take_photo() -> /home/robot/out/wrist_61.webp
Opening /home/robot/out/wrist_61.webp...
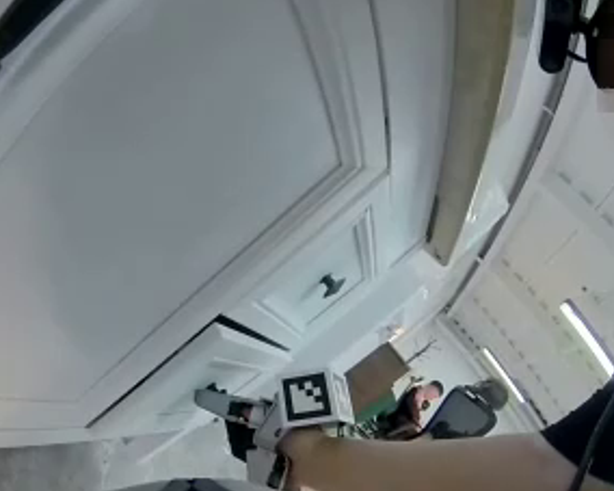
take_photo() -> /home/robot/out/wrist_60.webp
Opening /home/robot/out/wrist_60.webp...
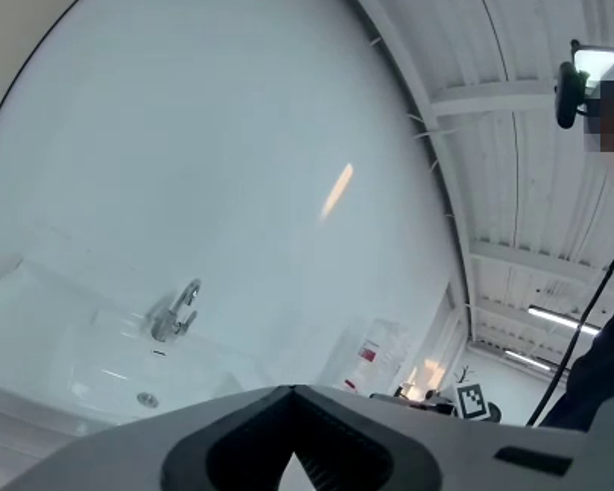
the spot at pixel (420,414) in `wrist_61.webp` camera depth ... 353.8 cm
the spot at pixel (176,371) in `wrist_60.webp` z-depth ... 64.3 cm
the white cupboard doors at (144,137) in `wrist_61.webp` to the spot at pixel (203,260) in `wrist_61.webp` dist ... 12.1 cm
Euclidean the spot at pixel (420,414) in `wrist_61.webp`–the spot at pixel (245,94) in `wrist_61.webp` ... 410.9 cm
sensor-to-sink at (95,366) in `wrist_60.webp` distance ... 43.3 cm
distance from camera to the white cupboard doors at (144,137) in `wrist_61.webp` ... 15.3 cm
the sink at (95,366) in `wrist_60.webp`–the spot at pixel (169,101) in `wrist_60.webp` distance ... 87.0 cm
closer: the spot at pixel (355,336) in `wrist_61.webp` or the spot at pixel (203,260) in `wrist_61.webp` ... The spot at pixel (203,260) in `wrist_61.webp`
